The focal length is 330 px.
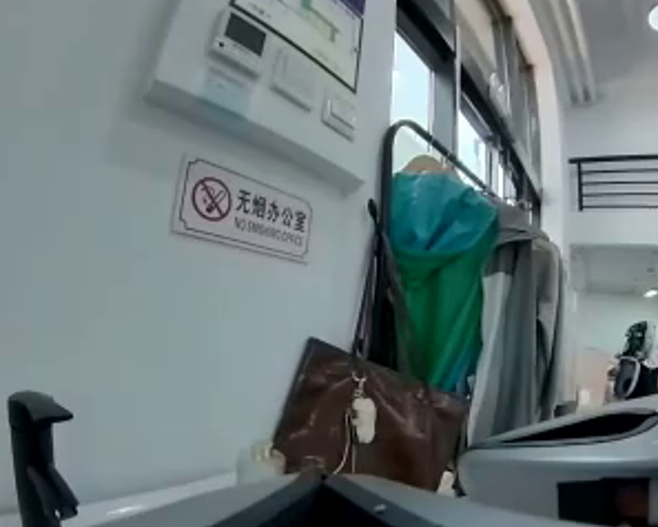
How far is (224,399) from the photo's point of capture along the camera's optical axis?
1.532 ft

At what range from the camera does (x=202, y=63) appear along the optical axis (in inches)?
16.23

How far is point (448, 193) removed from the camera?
2.491ft

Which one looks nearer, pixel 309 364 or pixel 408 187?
pixel 309 364

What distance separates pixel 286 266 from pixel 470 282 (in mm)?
427

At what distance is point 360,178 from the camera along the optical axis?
647mm

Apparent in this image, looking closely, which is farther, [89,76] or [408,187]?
[408,187]

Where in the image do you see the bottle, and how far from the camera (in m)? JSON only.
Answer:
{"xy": [262, 463], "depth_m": 0.382}

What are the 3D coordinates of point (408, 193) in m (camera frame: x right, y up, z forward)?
(0.181, 0.161, 0.762)

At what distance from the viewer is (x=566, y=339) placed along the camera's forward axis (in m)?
0.949

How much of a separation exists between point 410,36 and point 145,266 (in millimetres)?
1729

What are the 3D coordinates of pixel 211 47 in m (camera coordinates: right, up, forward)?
(-0.158, 0.305, 0.421)

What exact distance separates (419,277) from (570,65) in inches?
188.27

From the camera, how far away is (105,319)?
0.353m

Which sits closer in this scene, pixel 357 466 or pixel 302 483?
pixel 302 483

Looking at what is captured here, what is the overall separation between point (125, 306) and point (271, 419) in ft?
1.020

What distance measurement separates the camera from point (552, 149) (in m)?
3.412

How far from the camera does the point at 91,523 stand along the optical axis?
0.257 m
